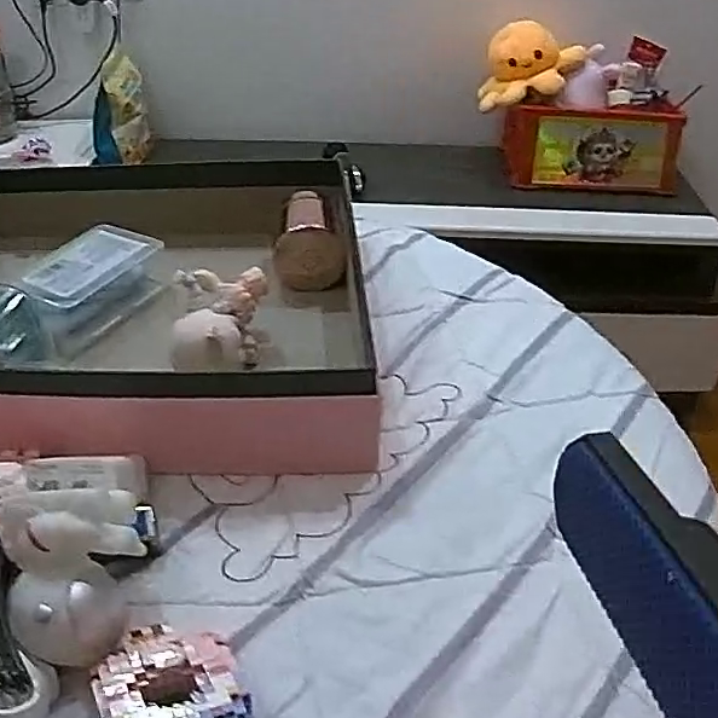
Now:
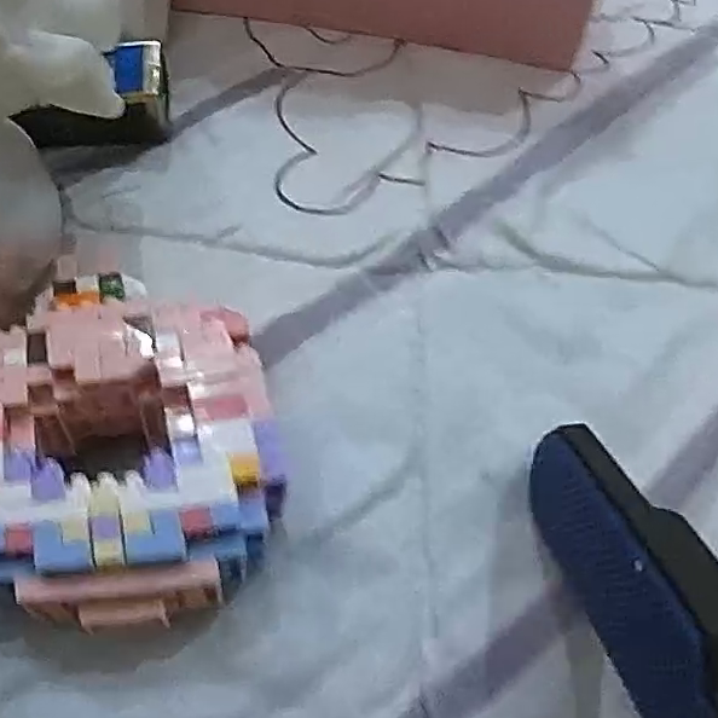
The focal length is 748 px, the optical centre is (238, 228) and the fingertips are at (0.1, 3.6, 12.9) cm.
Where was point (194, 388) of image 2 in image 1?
[205, 665]
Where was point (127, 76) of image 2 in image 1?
[138, 527]
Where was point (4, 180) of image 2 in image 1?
[102, 591]
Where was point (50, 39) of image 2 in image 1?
[113, 528]
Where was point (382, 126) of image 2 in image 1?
[271, 530]
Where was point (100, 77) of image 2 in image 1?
[136, 539]
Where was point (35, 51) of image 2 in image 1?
[110, 536]
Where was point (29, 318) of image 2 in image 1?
[124, 648]
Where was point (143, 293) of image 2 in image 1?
[170, 630]
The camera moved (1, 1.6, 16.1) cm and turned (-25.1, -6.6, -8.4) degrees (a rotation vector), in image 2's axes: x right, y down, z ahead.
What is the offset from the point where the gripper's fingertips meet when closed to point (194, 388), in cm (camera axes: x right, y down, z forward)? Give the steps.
Same point in image 1: (205, 665)
Lens distortion: too large to triangulate
Estimated depth ~ 10.5 cm
Right of the camera = (x - centre x) * depth / focal length = (194 - 238) * 10.5 / 748 = -0.6 cm
Down from the camera = (y - centre y) * depth / focal length = (388 - 228) * 10.5 / 748 = 2.2 cm
Offset = (right, down, depth) - fingertips = (-0.6, 2.2, 10.5) - (0.1, 3.6, 12.9) = (-0.7, -1.4, -2.4) cm
Between the fingers? no
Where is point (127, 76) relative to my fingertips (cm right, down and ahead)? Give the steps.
Same point in image 1: (138, 527)
Lens distortion: too large to triangulate
Estimated depth ~ 15.2 cm
Right of the camera = (x - centre x) * depth / focal length = (127 - 238) * 15.2 / 748 = -2.3 cm
Down from the camera = (y - centre y) * depth / focal length = (76 - 228) * 15.2 / 748 = -3.1 cm
Offset = (right, down, depth) - fingertips = (-2.3, -3.1, 15.2) - (0.1, 3.6, 12.9) = (-2.4, -6.7, 2.3) cm
Between the fingers? no
